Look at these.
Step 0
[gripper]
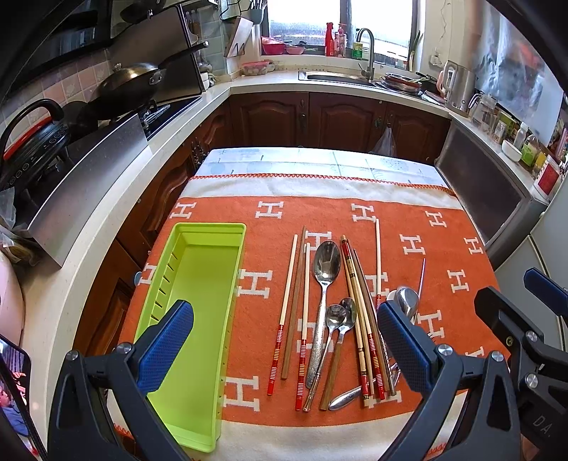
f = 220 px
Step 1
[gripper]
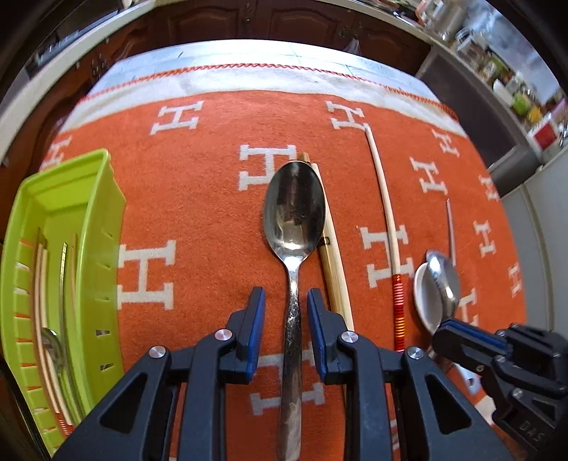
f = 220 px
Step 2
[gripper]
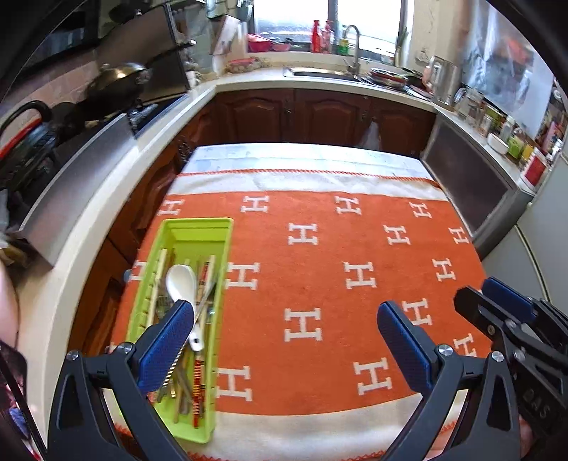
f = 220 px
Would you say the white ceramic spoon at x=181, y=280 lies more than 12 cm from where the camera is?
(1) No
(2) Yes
2

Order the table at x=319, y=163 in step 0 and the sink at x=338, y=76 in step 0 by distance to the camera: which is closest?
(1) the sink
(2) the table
2

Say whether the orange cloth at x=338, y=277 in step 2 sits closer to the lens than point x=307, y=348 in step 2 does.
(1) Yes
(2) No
2

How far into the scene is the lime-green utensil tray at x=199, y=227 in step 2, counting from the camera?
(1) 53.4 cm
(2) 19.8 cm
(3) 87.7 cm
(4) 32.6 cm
4

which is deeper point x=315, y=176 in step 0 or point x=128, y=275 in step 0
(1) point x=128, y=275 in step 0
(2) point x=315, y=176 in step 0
2

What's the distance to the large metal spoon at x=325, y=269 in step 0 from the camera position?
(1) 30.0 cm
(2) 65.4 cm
1

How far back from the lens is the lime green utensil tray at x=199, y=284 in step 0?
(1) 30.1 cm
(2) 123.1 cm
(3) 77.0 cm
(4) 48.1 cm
1

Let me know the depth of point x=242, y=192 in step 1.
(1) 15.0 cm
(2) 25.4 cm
1

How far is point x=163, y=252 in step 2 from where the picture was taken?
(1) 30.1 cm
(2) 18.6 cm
1

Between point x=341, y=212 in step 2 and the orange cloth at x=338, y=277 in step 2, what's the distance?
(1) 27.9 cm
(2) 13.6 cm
2

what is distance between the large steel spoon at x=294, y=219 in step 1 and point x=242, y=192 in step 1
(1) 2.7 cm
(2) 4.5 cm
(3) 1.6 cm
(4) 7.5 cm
2

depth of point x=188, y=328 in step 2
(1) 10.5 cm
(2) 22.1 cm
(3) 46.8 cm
1

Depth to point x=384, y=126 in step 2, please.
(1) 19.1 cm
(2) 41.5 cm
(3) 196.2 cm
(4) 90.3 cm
4

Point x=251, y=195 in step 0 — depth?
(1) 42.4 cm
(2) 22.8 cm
1

